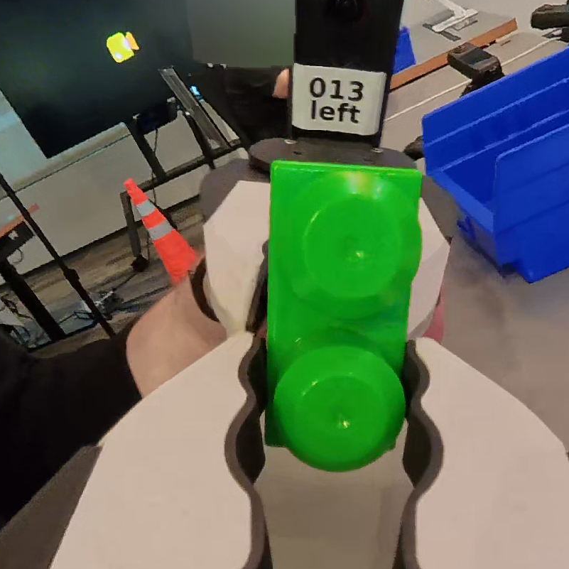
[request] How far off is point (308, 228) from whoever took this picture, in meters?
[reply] 0.108 m
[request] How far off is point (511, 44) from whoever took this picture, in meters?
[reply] 1.729 m
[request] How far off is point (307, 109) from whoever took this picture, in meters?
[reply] 0.272 m
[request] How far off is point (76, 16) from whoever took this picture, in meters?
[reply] 3.990 m
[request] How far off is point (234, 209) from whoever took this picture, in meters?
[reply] 0.206 m
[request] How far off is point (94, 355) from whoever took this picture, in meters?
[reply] 0.401 m
